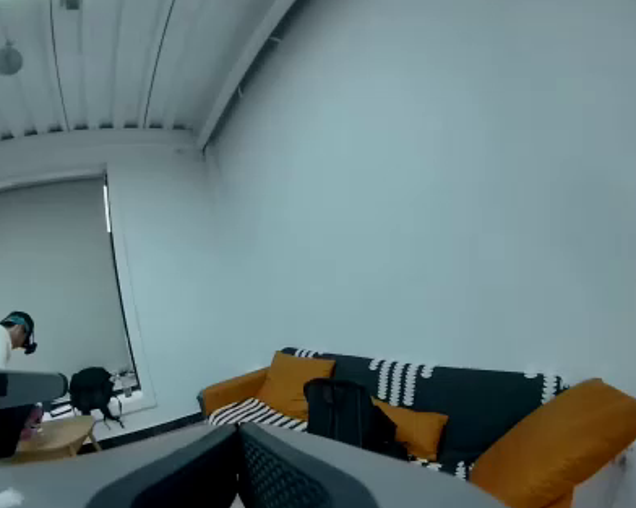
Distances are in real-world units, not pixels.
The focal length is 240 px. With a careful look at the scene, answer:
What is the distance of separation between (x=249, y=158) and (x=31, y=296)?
2245mm

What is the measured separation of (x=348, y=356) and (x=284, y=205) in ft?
3.427

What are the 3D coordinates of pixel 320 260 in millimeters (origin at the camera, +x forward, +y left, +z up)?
(1490, -15, -37)

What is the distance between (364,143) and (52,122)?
8.225 ft

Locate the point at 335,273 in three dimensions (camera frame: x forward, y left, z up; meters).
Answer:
(1.422, -0.097, -0.107)

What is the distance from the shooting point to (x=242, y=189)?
2.024 meters

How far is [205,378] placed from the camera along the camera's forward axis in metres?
1.863

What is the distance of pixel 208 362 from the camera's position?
1924 millimetres

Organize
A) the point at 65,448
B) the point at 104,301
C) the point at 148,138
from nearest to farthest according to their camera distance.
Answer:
the point at 65,448 < the point at 104,301 < the point at 148,138

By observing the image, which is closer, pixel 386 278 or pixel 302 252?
pixel 386 278

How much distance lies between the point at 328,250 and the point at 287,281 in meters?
0.384

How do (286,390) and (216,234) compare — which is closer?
(286,390)

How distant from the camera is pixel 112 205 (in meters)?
1.716

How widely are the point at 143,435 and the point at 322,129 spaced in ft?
8.743

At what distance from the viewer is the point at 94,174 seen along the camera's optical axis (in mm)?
1717

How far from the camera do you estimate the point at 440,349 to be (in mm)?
1014

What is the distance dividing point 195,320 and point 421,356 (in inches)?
70.67

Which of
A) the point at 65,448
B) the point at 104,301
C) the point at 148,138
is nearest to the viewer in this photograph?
the point at 65,448

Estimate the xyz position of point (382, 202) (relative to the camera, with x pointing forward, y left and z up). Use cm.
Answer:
(124.2, -30.8, 24.9)

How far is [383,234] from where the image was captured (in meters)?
1.237

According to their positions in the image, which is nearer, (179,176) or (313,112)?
(313,112)

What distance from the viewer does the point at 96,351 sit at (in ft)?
4.685

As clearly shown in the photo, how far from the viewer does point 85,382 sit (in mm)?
1238
